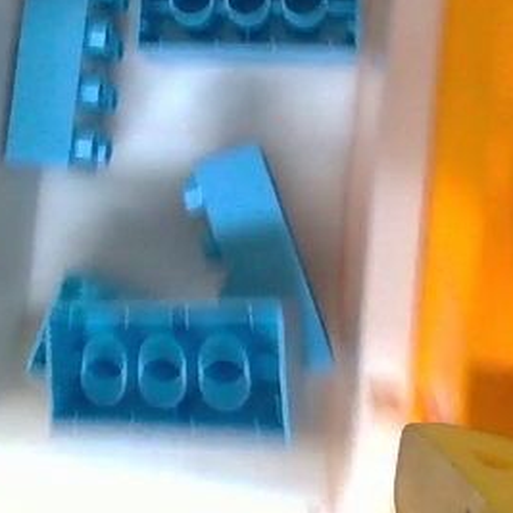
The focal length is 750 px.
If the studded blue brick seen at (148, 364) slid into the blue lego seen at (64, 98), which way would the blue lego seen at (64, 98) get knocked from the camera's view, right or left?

Left.

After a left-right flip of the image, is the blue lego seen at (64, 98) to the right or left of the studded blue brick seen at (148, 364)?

Right.

